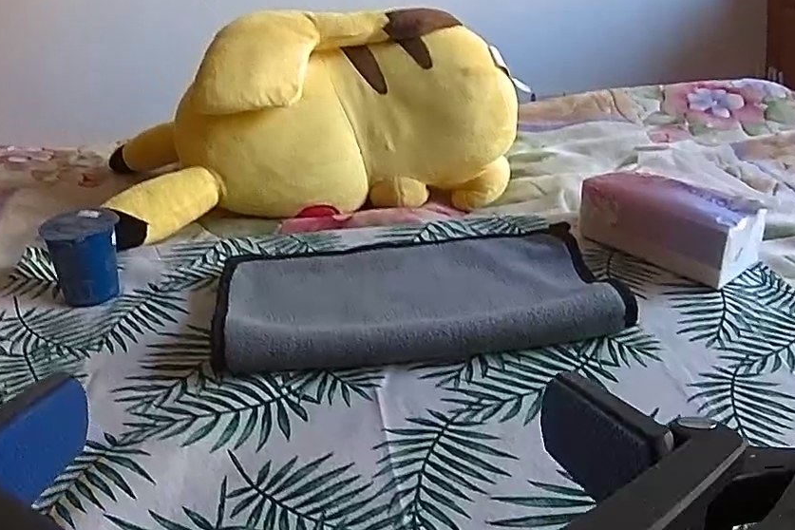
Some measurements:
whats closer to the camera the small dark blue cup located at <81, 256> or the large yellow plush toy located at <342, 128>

The small dark blue cup

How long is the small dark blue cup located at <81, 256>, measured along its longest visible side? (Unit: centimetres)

Roughly 8.1 centimetres

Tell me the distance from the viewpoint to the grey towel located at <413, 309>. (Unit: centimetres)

Roughly 51.4 centimetres

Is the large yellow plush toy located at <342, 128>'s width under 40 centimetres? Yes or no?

Yes

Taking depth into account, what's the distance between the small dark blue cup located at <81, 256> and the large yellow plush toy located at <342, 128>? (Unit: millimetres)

Roughly 327 millimetres

